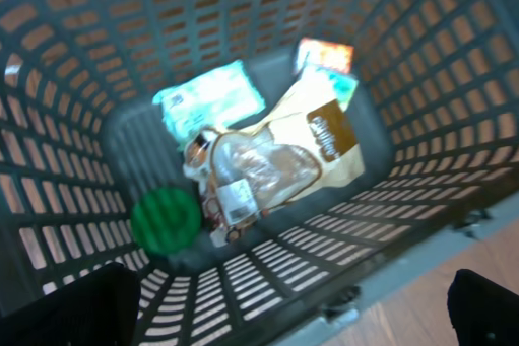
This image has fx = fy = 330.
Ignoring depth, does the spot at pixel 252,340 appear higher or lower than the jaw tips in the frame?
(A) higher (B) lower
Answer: B
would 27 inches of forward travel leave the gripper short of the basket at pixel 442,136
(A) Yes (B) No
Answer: B
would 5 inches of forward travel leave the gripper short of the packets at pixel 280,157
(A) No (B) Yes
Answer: B
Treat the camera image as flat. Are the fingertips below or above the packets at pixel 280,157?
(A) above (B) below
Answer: B
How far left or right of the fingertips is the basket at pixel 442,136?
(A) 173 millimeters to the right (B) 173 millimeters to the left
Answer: A
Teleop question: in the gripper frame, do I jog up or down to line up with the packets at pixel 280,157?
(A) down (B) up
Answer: A
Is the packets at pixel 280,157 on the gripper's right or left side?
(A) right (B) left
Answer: B
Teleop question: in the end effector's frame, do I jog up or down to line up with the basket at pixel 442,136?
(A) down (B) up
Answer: A
